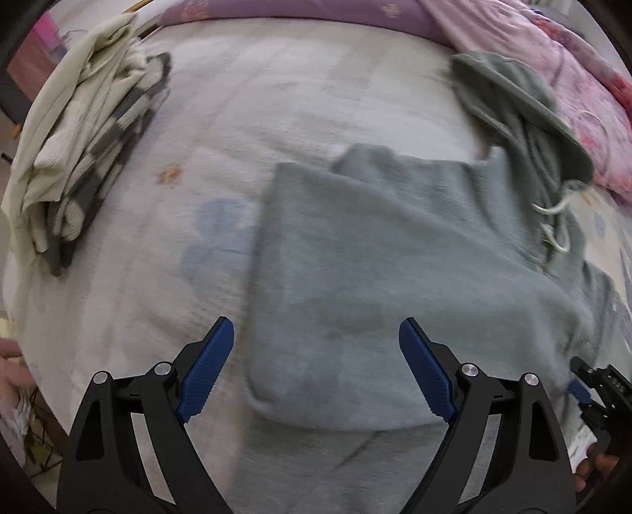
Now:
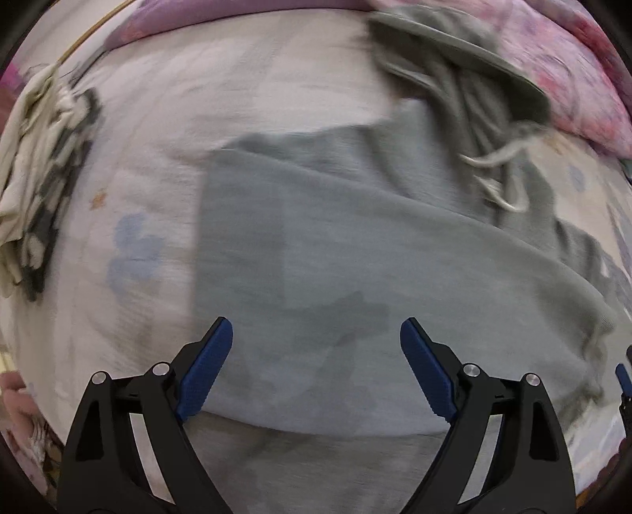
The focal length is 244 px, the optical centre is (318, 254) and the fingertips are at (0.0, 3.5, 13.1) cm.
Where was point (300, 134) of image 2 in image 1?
[418, 159]
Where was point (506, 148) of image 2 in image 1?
[561, 202]
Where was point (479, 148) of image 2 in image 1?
[542, 198]
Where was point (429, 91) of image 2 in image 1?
[508, 140]
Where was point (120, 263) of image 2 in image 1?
[205, 251]
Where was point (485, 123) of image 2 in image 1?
[545, 175]
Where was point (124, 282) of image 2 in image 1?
[214, 275]
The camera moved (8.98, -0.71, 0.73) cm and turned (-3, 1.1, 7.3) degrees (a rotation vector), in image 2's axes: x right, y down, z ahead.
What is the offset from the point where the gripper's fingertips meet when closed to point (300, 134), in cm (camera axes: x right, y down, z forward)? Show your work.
In image 1: (418, 159)
Lens distortion: too large to triangulate
Depth ~ 19.5 cm
Right of the camera ~ -1.7 cm
Down from the camera ~ -10.5 cm
Offset = (right, down, depth) - fingertips = (-1.7, -10.5, 19.5) - (0.0, 3.5, 13.1) = (-1.7, -14.0, 6.4) cm
Is that point where the fingertips would close? no
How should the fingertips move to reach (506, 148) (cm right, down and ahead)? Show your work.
In image 1: (561, 202)
Lens distortion: too large to triangulate
Depth ~ 16.2 cm
Right of the camera ~ 17.8 cm
Down from the camera ~ -10.0 cm
Offset = (right, down, depth) - fingertips = (17.8, -10.0, 16.2) - (0.0, 3.5, 13.1) = (17.8, -13.5, 3.1) cm
Is that point where the fingertips would close? no
